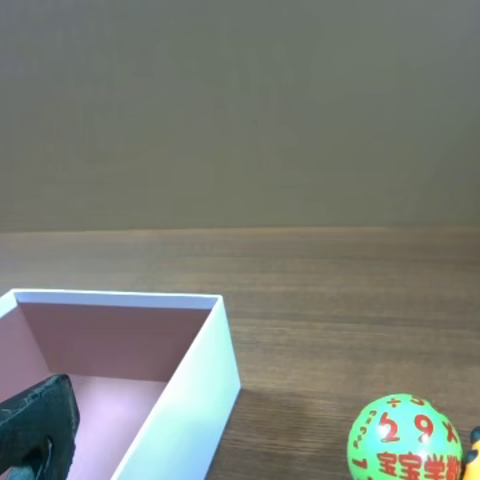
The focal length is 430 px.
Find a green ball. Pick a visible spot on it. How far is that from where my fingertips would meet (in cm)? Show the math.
Where the fingertips would meet: pixel (293, 397), depth ≈ 9.5 cm
Green ball: pixel (403, 438), depth ≈ 22.8 cm
Forward = object depth - fingertip depth = 22.8 - 9.5 = 13.3 cm
Right of the fingertips ≈ 5.8 cm
Down from the fingertips ≈ 7.1 cm
Distance = sqrt(forward^2 + right^2 + down^2) = sqrt(13.3^2 + 5.8^2 + 7.1^2) = 16.2 cm
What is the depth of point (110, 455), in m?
0.308
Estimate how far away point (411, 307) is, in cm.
44.4
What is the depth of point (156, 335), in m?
0.347
